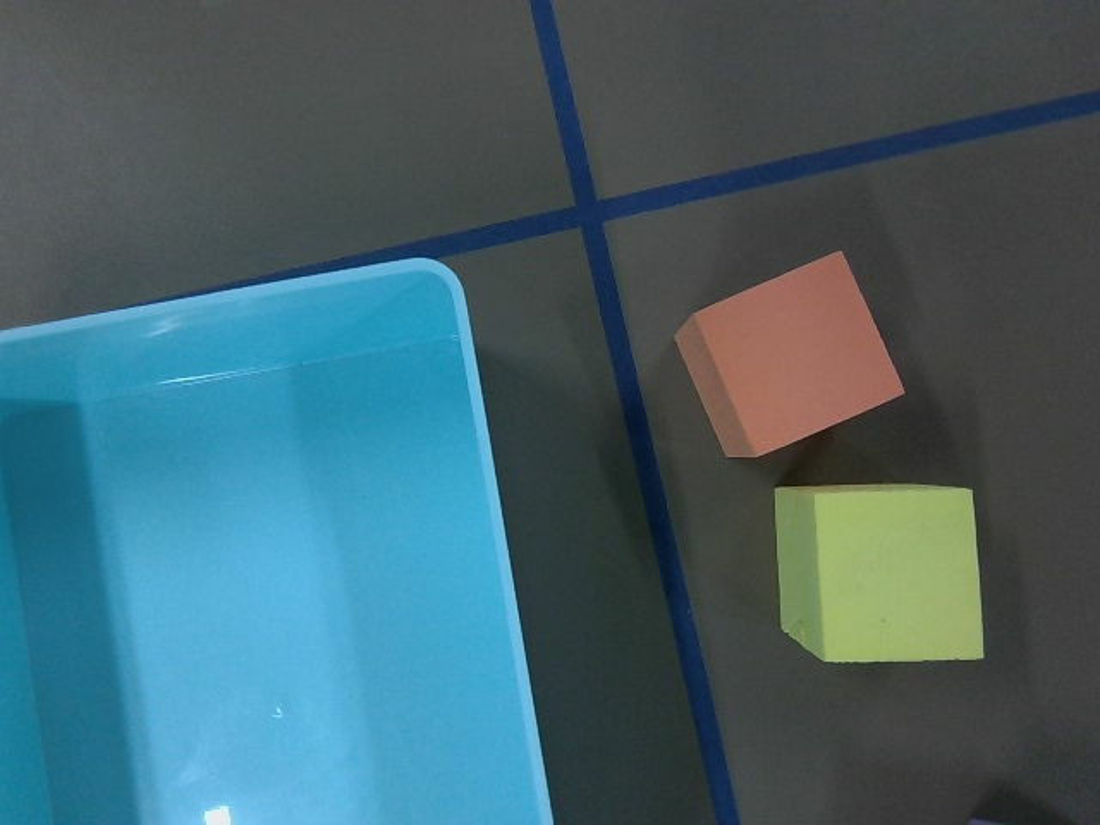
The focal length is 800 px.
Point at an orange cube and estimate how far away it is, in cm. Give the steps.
Pixel: (786, 351)
Opposite edges: (755, 285), (819, 432)
Apparent size = sqrt((819 - 755)**2 + (432 - 285)**2) = 160 px
Actual size ~ 6.1 cm
Depth = focal length * actual size / apparent size = 800 * 6.1 / 160 = 30.5 cm
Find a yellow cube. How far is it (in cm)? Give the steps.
Pixel: (879, 571)
Opposite edges: (777, 574), (978, 574)
Apparent size = 978 - 777 = 201 px
Actual size ~ 7.8 cm
Depth = focal length * actual size / apparent size = 800 * 7.8 / 201 = 31.0 cm
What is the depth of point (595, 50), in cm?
36.8
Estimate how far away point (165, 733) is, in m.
0.352
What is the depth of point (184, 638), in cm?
35.4
